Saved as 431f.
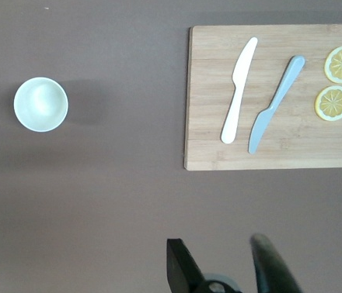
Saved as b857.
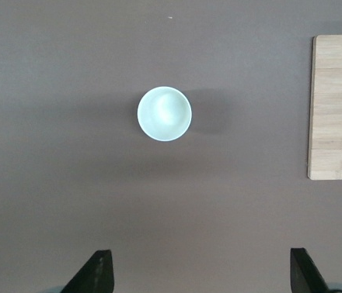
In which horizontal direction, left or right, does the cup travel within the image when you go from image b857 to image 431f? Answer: left
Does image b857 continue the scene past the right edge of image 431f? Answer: no
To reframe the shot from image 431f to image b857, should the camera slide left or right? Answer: left
